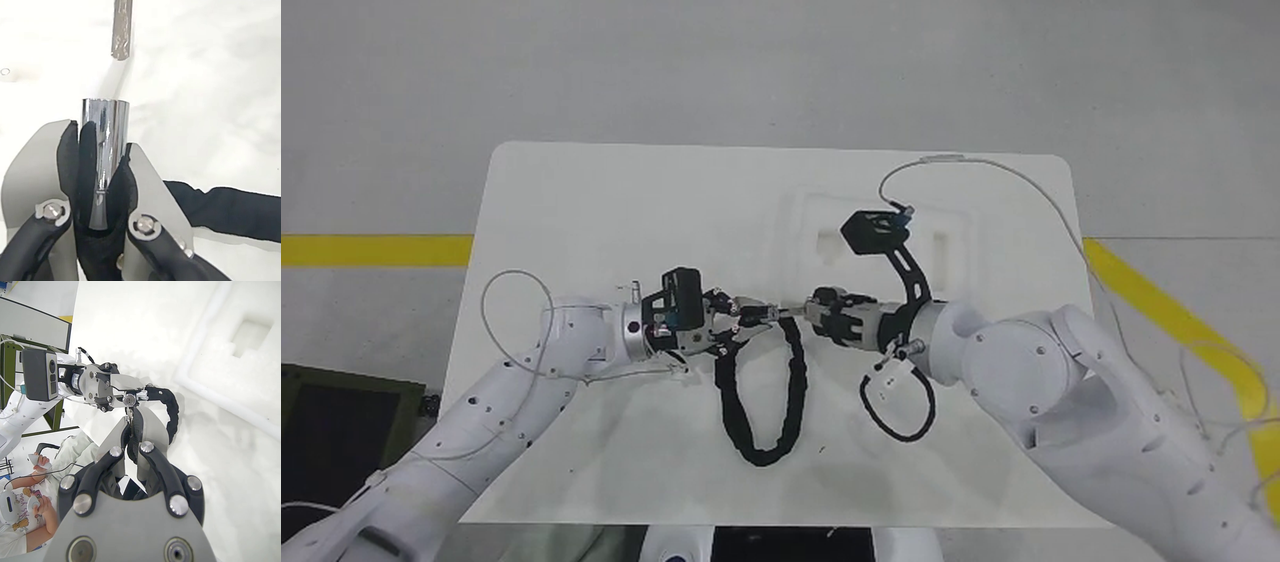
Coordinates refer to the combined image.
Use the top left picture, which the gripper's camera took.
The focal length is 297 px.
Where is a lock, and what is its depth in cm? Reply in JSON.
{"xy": [106, 128], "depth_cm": 11.5}
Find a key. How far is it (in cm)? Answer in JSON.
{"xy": [122, 16], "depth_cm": 11.7}
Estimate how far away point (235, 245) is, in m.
0.209
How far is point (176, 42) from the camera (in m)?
0.430
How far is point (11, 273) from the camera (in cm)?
7.2
